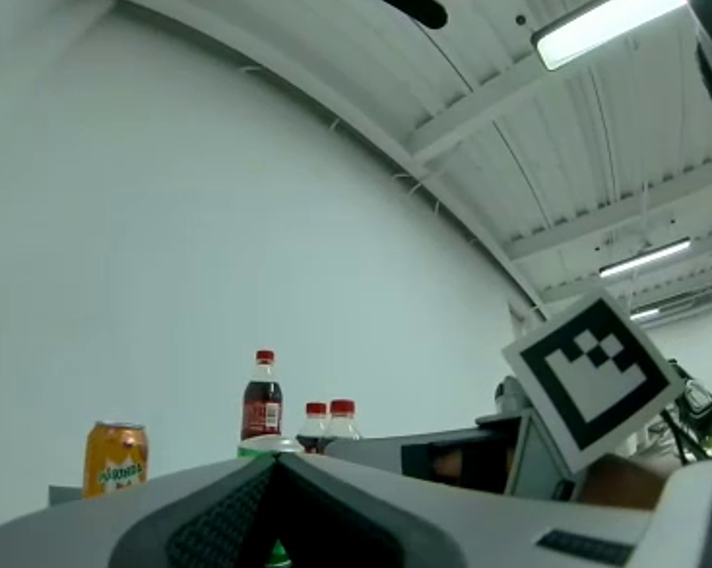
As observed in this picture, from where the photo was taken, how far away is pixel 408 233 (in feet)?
5.978

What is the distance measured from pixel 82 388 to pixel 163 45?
141.4 centimetres

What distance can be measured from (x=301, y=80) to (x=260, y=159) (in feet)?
1.888

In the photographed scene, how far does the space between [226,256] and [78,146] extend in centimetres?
56.8

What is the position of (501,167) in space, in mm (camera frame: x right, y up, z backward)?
(1125, 869, -2179)

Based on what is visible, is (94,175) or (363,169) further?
(363,169)

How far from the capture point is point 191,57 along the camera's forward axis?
0.998 meters

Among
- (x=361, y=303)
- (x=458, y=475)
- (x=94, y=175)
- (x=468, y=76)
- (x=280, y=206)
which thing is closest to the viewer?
(x=458, y=475)

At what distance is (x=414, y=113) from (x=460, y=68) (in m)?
0.385

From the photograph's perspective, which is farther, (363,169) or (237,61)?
(363,169)

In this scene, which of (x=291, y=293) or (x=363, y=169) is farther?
(x=363, y=169)

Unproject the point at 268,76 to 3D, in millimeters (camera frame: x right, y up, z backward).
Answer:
(-393, 1116, -1341)

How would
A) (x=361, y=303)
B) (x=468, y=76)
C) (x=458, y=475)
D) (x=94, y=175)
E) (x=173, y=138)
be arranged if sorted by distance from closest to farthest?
1. (x=458, y=475)
2. (x=94, y=175)
3. (x=173, y=138)
4. (x=361, y=303)
5. (x=468, y=76)

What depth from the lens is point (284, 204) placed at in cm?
109.6

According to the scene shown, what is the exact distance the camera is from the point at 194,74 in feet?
3.210

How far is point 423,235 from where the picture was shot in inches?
78.16

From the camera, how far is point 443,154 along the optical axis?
2023 millimetres

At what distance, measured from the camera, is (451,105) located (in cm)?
171.3

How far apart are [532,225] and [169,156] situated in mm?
3119

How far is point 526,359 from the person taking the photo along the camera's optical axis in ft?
0.428

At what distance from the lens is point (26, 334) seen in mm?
355

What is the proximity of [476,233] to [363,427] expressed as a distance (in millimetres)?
2067

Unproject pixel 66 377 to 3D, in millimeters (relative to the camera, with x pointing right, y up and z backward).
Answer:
(-606, -198, -404)
